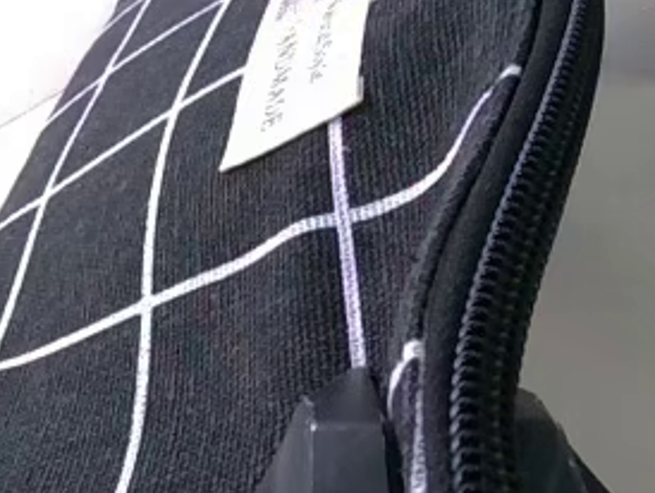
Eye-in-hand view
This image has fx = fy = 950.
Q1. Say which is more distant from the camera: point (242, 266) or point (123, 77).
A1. Point (123, 77)

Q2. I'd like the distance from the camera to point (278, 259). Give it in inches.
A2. Around 5.1 in

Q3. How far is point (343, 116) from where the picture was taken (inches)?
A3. Around 5.5 in

